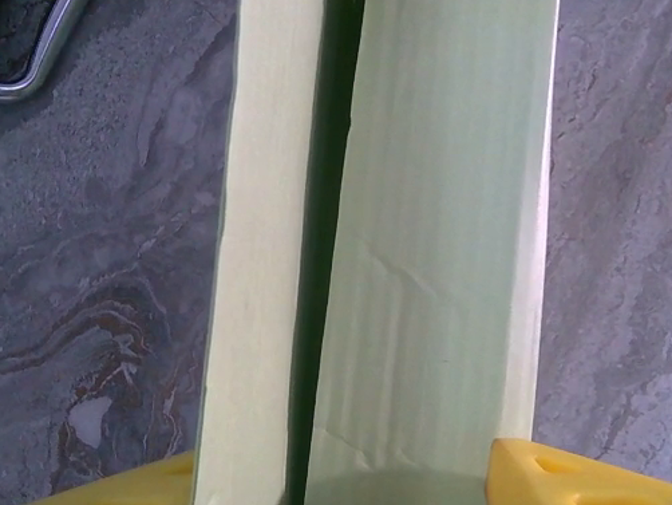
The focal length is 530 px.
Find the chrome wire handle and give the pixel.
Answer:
(43, 51)

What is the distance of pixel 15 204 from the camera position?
24.1cm

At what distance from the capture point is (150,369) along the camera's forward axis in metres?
0.22

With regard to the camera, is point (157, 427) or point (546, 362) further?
point (157, 427)

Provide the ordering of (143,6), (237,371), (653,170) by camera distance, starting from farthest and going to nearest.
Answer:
(143,6) → (653,170) → (237,371)

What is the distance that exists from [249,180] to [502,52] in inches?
2.19

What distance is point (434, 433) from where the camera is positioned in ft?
0.29

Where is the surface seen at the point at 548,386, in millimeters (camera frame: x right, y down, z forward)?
(76, 48, 183)

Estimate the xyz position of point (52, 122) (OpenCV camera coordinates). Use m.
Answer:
(-0.126, -0.058, 0.241)

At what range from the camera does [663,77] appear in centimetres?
18.6

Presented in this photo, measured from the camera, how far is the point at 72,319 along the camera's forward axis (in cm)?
22.8

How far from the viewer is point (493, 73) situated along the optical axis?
0.10 metres

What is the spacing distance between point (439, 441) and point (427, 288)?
2.7 cm

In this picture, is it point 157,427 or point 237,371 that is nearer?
point 237,371

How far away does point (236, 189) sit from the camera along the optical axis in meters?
0.07

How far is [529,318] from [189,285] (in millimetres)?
158

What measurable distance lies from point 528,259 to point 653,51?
14.7cm

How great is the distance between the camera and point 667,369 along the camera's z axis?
6.89 inches
